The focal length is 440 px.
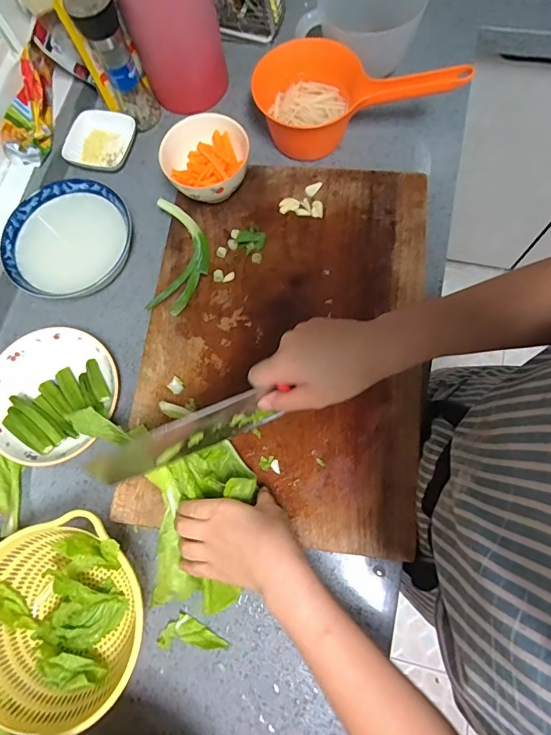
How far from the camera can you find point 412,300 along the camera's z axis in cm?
55.1

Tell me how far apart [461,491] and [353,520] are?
196 millimetres

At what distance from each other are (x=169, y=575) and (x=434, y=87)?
656 millimetres

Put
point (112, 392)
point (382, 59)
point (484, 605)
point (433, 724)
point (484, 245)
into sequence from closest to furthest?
1. point (484, 605)
2. point (433, 724)
3. point (112, 392)
4. point (382, 59)
5. point (484, 245)

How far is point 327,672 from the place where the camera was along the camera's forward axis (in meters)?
0.33

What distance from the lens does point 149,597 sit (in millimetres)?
506

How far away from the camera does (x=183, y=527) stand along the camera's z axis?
437 mm

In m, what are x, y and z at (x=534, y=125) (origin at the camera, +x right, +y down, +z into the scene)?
(0.510, -0.475, 0.859)

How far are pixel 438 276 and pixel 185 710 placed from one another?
595 millimetres

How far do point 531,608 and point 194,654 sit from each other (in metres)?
0.39

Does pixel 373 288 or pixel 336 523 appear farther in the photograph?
pixel 373 288

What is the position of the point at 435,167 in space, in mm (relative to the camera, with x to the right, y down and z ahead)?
(236, -294, 644)

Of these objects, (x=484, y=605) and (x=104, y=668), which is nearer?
(x=484, y=605)

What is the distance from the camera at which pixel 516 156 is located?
37.06 inches

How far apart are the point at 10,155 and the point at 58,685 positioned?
0.67 m

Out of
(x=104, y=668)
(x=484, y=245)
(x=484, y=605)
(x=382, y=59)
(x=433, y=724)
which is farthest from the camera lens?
(x=484, y=245)

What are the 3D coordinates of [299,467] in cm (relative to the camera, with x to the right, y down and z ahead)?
(2.7, 11.6, 50.8)

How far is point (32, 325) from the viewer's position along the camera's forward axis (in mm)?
613

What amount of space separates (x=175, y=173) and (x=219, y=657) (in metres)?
0.58

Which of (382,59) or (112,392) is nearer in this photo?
(112,392)

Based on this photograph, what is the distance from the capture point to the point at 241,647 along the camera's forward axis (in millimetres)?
484

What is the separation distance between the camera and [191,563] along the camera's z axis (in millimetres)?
433

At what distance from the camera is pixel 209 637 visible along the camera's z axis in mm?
486
